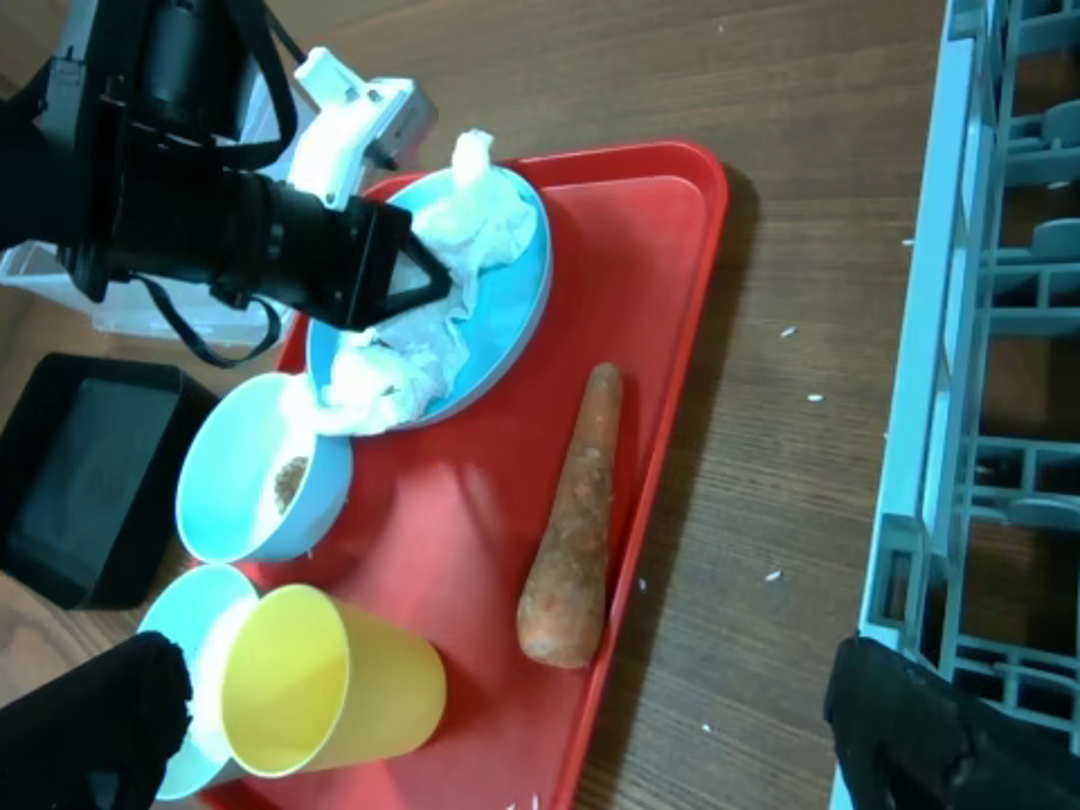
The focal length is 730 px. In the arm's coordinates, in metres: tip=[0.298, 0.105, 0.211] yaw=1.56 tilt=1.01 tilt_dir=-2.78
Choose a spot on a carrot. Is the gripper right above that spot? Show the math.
Carrot: pixel (563, 597)
Going straight down, the gripper lands at: (810, 743)
Error right in the image ≈ -0.083 m
Error up in the image ≈ 0.056 m
Image right, in the arm's axes = (cos(yaw), sin(yaw)) = (cos(1.56), sin(1.56)) = (0.011, 1.000)
Image up, in the arm's axes = (-sin(yaw), cos(yaw)) = (-1.000, 0.011)
Move = error right × image right + error up × image up = -0.083 × (0.011, 1.000) + 0.056 × (-1.000, 0.011) = (-0.057, -0.082) m
Target = tip + move = (0.298, 0.105) + (-0.057, -0.082) = (0.241, 0.023) m
Length of the move = √((-0.057)² + (-0.082)²) = 0.100 m
Lined up (within 0.02 m)? 0.100 ≥ 0.02, so no
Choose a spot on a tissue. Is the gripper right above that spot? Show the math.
Tissue: pixel (399, 361)
Going straight down, the gripper lands at: (810, 743)
Error right in the image ≈ -0.166 m
Error up in the image ≈ 0.186 m
Image right, in the arm's axes = (cos(yaw), sin(yaw)) = (cos(1.56), sin(1.56)) = (0.011, 1.000)
Image up, in the arm's axes = (-sin(yaw), cos(yaw)) = (-1.000, 0.011)
Move = error right × image right + error up × image up = -0.166 × (0.011, 1.000) + 0.186 × (-1.000, 0.011) = (-0.188, -0.164) m
Target = tip + move = (0.298, 0.105) + (-0.188, -0.164) = (0.110, -0.059) m
Length of the move = √((-0.188)² + (-0.164)²) = 0.249 m
Lined up (within 0.02 m)? 0.249 ≥ 0.02, so no
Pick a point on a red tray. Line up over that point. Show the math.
Red tray: pixel (428, 547)
Going straight down, the gripper lands at: (810, 743)
Error right in the image ≈ -0.178 m
Error up in the image ≈ 0.099 m
Image right, in the arm's axes = (cos(yaw), sin(yaw)) = (cos(1.56), sin(1.56)) = (0.011, 1.000)
Image up, in the arm's axes = (-sin(yaw), cos(yaw)) = (-1.000, 0.011)
Move = error right × image right + error up × image up = -0.178 × (0.011, 1.000) + 0.099 × (-1.000, 0.011) = (-0.101, -0.177) m
Target = tip + move = (0.298, 0.105) + (-0.101, -0.177) = (0.197, -0.072) m
Length of the move = √((-0.101)² + (-0.177)²) = 0.204 m
Lined up already (within 0.02 m)? 0.204 ≥ 0.02, so no
